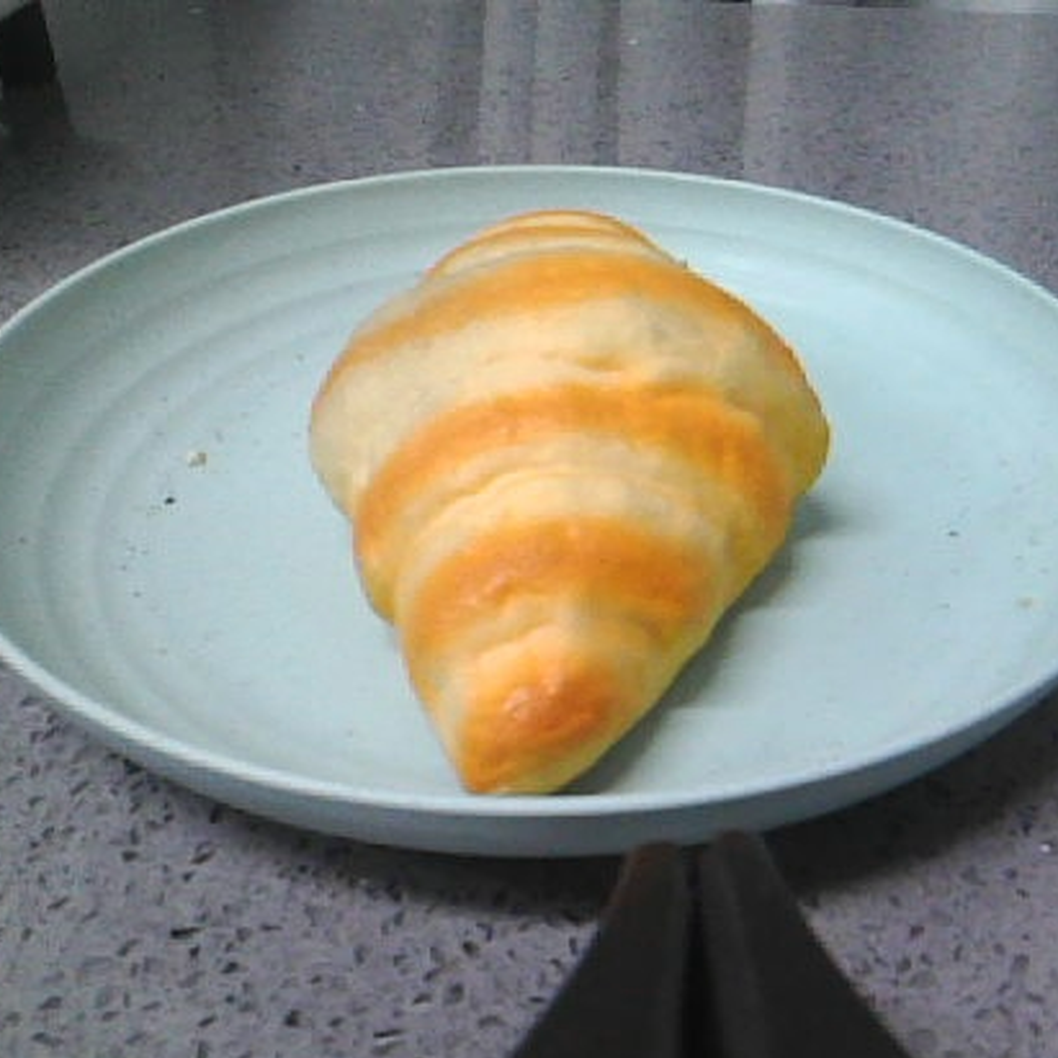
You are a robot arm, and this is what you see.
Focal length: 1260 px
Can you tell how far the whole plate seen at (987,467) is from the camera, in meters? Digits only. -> 0.243
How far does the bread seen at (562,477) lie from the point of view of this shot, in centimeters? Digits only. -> 17.6
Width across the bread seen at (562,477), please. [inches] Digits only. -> 3.0
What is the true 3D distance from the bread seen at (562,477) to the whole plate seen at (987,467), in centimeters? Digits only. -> 10.0
